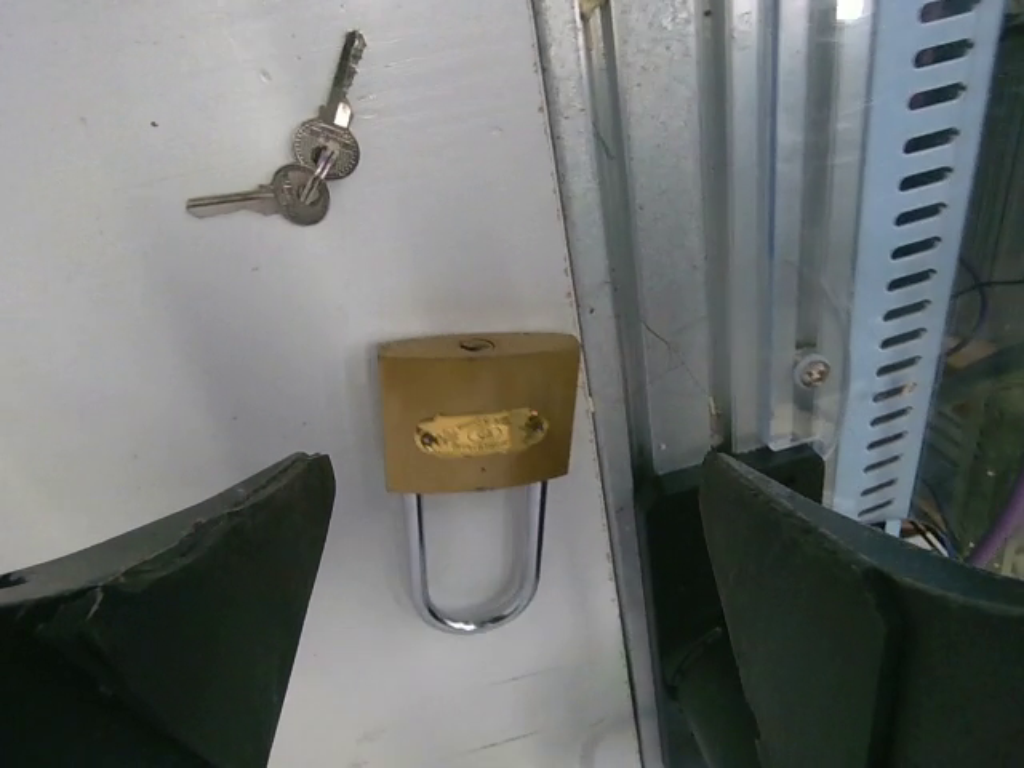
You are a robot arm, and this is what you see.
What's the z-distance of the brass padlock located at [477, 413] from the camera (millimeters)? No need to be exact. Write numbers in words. one hundred seventy-four millimetres
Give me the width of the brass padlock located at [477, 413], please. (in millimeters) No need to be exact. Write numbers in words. forty-seven millimetres
